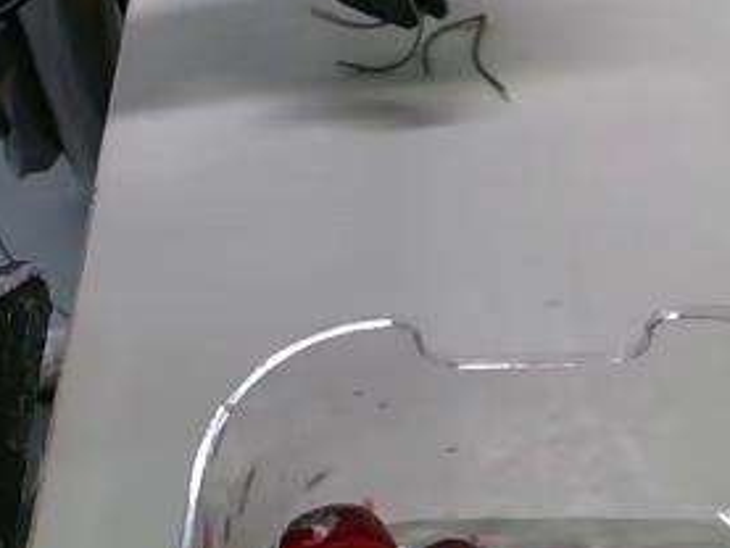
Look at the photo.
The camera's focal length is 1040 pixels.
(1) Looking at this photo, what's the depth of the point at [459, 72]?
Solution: About 412 mm.
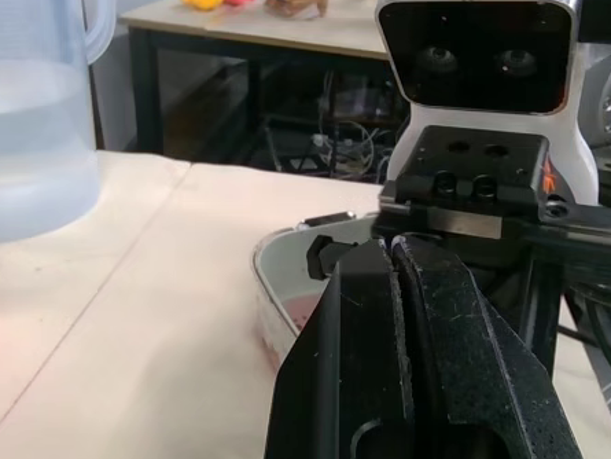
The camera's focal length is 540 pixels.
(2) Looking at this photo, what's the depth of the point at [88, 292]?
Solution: About 450 mm.
